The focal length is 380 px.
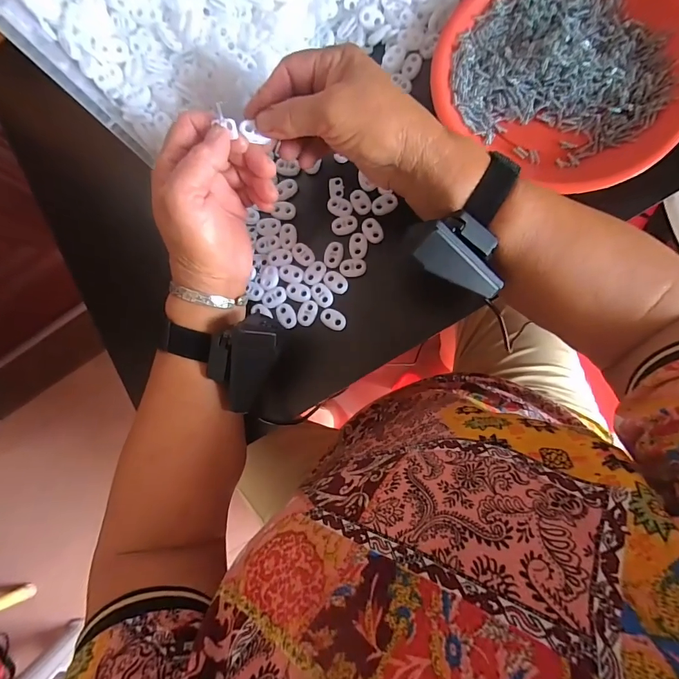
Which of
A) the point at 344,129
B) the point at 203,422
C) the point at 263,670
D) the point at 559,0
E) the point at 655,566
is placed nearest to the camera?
the point at 655,566

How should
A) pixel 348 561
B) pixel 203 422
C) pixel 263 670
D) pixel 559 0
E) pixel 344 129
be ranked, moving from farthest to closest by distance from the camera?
pixel 559 0, pixel 203 422, pixel 344 129, pixel 348 561, pixel 263 670

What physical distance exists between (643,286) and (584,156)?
135 millimetres

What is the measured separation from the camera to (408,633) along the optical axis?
0.566 ft

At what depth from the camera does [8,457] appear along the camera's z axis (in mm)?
1262

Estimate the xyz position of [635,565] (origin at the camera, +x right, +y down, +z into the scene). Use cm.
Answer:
(11.7, 8.9, 15.2)

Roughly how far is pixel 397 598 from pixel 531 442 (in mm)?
110

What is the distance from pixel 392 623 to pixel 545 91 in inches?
15.14

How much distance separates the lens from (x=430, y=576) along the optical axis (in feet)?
0.61

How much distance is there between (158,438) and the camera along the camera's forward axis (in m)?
0.27

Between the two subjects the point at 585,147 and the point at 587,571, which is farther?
the point at 585,147

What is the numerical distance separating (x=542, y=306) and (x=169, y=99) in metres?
0.33

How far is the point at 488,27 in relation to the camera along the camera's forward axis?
31.8 cm

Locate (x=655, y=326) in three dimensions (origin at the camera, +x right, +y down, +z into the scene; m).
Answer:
(0.201, -0.008, 0.245)

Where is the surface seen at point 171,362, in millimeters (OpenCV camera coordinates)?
(-118, 16, 269)

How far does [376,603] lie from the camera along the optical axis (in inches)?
7.34

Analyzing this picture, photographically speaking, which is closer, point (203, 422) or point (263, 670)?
point (263, 670)

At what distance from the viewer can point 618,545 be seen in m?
0.16

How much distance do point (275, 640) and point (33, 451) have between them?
1.48m

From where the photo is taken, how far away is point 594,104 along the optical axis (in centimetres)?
30.7

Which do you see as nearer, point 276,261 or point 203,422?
point 203,422

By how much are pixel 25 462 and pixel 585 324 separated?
63.83 inches

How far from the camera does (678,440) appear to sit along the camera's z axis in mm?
198
